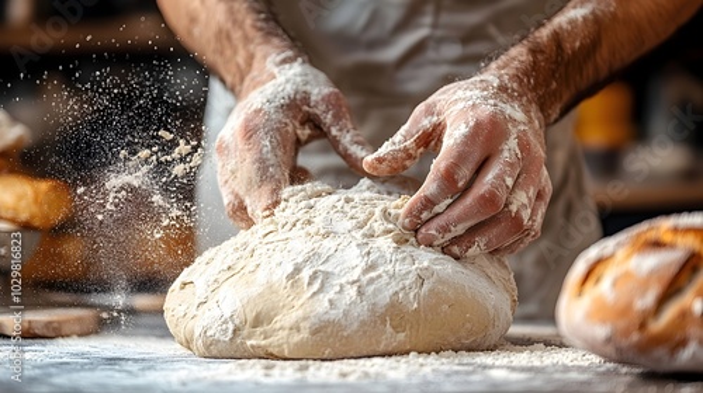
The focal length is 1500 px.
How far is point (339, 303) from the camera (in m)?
1.19
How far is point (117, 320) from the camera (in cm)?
142.6
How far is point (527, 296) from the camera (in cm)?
166.5
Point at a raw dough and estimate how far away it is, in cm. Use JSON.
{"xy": [336, 287], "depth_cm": 120.4}
